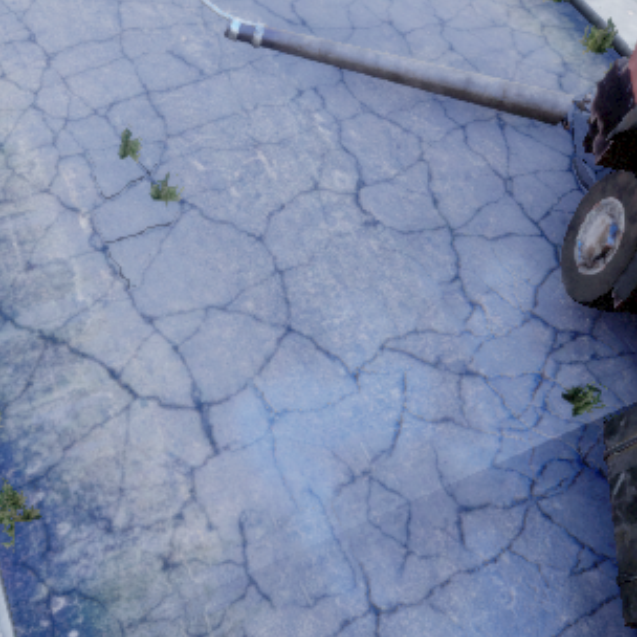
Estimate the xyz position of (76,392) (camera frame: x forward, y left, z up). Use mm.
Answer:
(5300, 2003, -604)

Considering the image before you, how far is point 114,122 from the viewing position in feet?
22.0

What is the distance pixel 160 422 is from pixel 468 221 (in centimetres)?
388

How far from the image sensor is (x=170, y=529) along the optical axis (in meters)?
5.04

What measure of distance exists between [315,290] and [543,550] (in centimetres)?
279

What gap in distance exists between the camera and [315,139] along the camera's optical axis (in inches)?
288

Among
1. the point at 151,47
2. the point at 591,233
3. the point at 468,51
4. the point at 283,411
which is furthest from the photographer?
the point at 468,51

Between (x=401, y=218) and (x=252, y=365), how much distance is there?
7.74ft

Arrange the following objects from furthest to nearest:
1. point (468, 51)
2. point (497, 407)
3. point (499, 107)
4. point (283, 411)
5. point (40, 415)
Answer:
1. point (468, 51)
2. point (499, 107)
3. point (497, 407)
4. point (283, 411)
5. point (40, 415)

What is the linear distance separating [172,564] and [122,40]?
569 cm

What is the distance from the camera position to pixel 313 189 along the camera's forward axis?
6973 mm

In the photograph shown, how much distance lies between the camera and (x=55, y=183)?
618 cm

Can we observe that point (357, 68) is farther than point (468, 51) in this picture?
No

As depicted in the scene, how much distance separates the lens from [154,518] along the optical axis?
16.5 ft

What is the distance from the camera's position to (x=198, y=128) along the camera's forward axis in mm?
6971

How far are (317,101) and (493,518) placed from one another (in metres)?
4.66

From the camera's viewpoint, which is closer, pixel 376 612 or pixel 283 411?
pixel 376 612

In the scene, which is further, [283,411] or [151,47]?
[151,47]

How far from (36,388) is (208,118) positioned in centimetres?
350

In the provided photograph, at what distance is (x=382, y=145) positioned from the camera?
753 cm

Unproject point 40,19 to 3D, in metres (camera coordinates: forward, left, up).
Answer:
(7.15, 3.23, 3.49)

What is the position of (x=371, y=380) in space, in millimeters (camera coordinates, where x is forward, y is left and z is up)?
(6106, -415, -519)

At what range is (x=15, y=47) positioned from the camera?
22.5ft
